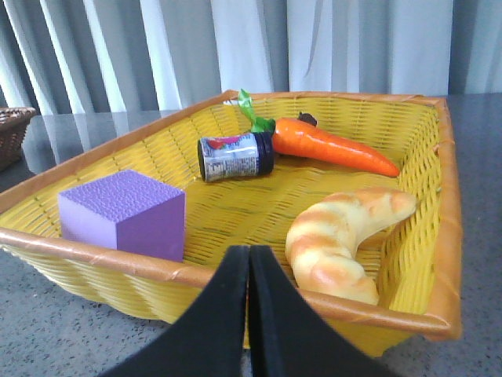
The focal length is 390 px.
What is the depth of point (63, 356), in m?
0.24
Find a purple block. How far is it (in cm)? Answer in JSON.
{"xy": [126, 211], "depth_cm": 24.7}
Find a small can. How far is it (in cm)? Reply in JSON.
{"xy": [245, 155], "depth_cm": 40.6}
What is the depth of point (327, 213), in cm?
26.1
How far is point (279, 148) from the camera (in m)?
0.43
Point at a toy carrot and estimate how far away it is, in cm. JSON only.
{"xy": [295, 137], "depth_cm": 42.3}
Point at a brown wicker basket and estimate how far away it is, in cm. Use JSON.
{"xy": [14, 118], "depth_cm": 52.9}
